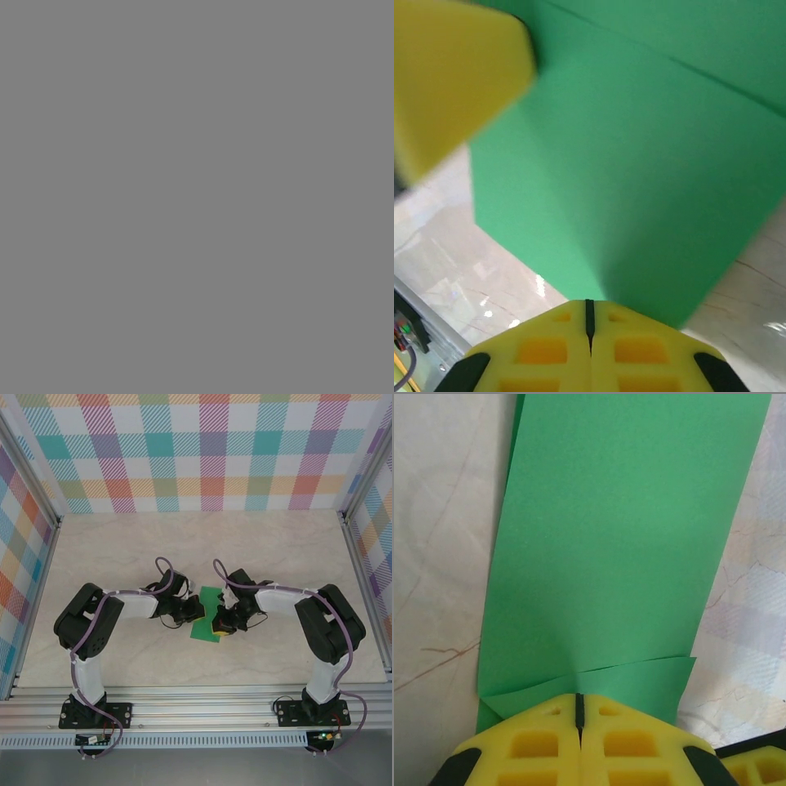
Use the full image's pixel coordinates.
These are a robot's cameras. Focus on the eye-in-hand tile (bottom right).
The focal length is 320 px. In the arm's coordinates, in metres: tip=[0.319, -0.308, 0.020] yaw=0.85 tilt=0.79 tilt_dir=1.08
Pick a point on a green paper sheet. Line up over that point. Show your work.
Green paper sheet: pixel (616, 542)
Where the gripper would land: (573, 707)
Error right in the image ≈ 0.015 m
Error up in the image ≈ 0.048 m
Image right, in the arm's axes = (cos(yaw), sin(yaw)) = (cos(0.85), sin(0.85)) = (0.660, 0.751)
Image up, in the arm's axes = (-sin(yaw), cos(yaw)) = (-0.751, 0.660)
Move = error right · image right + error up · image up = 0.015 · (0.660, 0.751) + 0.048 · (-0.751, 0.660) = (-0.026, 0.043) m
New position = tip + move = (0.319, -0.308) + (-0.026, 0.043) = (0.293, -0.265) m
Length of the move = √((-0.026)² + 0.043²) = 0.050 m
Lined up already (within 0.02 m)? 0.050 ≥ 0.02, so no
